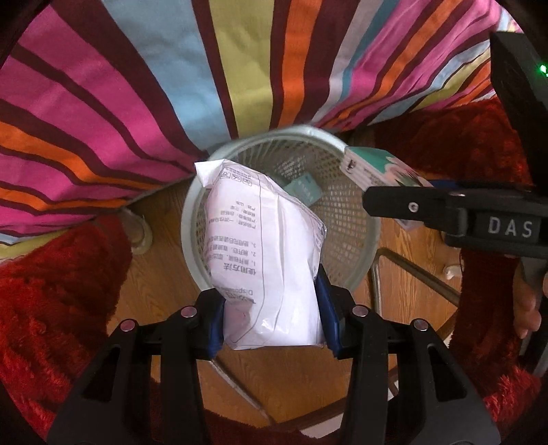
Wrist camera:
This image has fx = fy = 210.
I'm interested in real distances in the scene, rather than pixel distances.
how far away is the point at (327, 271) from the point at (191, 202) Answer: About 22.5 cm.
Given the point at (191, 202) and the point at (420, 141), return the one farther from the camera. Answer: The point at (420, 141).
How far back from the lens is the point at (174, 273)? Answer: About 44.3 cm.
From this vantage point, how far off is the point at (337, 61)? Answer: About 10.8 cm.
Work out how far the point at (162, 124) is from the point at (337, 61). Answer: About 12.5 cm.
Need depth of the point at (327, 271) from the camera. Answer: About 31.6 cm.
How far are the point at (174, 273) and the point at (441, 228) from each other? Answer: About 49.5 cm.
